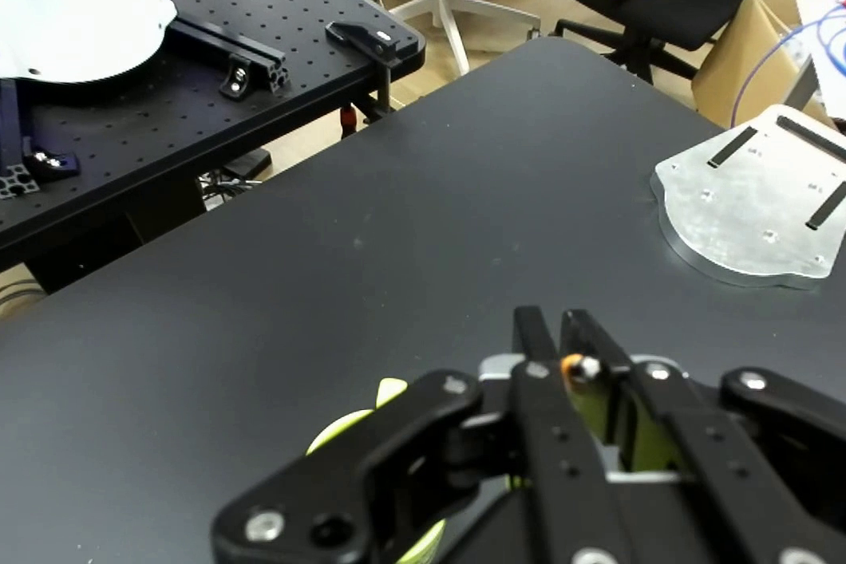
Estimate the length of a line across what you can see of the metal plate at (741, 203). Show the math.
Actual size ≈ 18.0 cm
Edges: (670, 158), (844, 230)
Size in the image = sqrt((844 - 670)^2 + (230 - 158)^2) = 188 px
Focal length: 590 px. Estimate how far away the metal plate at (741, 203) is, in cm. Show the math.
Depth = focal length * actual size / size in the image = 590 * 18.0 / 188 = 56.5 cm
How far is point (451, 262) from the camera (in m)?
0.535
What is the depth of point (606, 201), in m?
0.598
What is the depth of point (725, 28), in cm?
154.5
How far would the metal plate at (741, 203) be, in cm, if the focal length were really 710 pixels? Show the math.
Depth = focal length * actual size / size in the image = 710 * 18.0 / 188 = 68.0 cm
